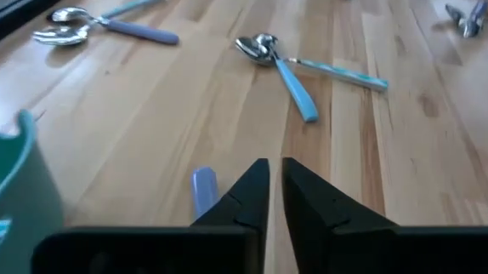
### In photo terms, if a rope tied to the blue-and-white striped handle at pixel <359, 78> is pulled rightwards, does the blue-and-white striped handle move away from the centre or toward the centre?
away from the centre

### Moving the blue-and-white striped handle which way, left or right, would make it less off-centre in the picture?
left

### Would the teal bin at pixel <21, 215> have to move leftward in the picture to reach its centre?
no

